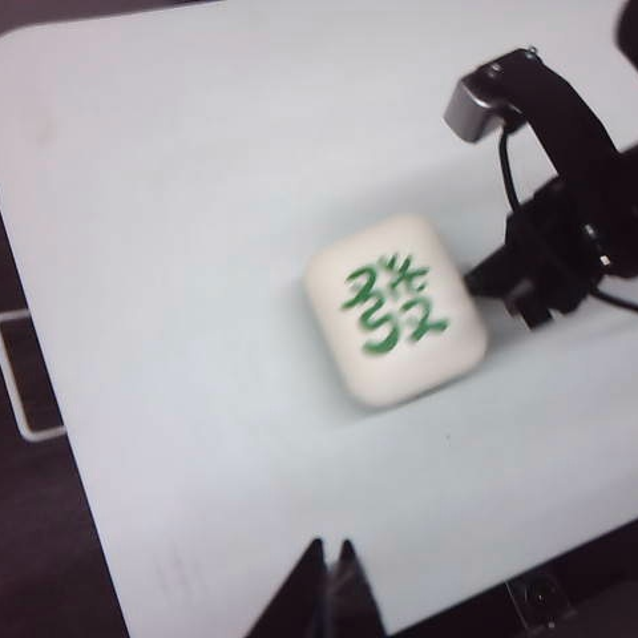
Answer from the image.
Teleop here, how wide is the foam mahjong so I can set the jaws?
[A] 6.1 inches [B] 11.0 inches [C] 3.4 inches
Answer: C
the table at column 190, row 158 or the foam mahjong nearer to camera
[A] the table [B] the foam mahjong
Answer: B
Estimate how far the foam mahjong at column 392, row 310 lies from the table in the physical scene.
[A] 7.4 inches [B] 11.4 inches
Answer: A
I want to know how far the white-rimmed dark rectangle is from the camera.
[A] 15.5 inches [B] 9.5 inches
Answer: A
